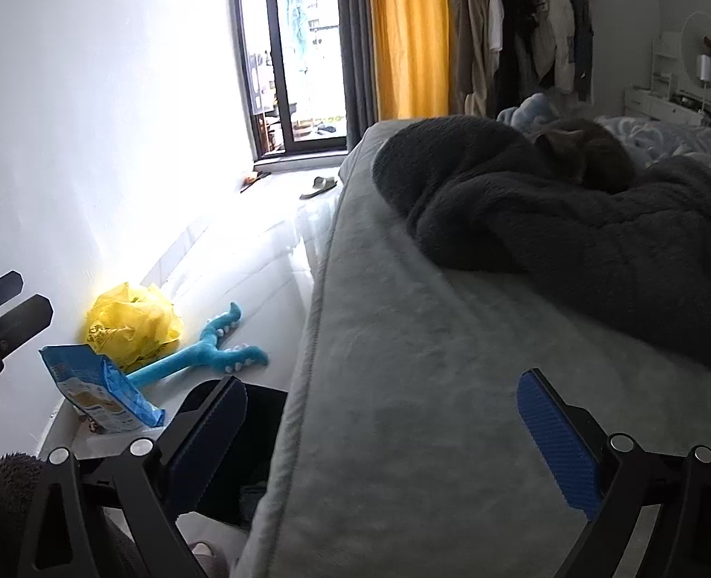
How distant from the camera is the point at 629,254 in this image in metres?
0.296

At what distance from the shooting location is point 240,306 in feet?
3.667

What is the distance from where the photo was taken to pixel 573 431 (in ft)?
0.227

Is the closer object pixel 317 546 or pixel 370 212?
pixel 317 546

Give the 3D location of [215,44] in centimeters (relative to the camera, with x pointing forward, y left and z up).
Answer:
(153.3, 88.8, 146.0)

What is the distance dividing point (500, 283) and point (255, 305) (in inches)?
35.05

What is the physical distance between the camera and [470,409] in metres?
0.251

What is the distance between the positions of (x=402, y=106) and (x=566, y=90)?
1.023 m

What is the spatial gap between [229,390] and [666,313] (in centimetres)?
40.1

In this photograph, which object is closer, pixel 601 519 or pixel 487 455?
pixel 601 519

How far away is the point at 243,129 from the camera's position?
6.822 ft

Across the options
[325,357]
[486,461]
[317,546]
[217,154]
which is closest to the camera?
[317,546]

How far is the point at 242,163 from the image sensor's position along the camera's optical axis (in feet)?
6.856

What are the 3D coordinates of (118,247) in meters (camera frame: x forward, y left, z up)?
(1.017, 0.879, 0.141)

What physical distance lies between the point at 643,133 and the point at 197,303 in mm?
1531

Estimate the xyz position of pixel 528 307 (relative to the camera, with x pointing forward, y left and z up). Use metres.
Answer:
(0.350, -0.196, -0.022)

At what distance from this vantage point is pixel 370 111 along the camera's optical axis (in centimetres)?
176.2

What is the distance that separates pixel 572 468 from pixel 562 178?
0.514 metres

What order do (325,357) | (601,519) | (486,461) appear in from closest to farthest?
(601,519) < (486,461) < (325,357)

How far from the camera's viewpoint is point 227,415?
0.098 metres

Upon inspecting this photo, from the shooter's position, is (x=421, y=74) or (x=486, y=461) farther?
(x=421, y=74)

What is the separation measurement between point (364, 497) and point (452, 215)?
300 mm

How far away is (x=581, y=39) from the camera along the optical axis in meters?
1.179
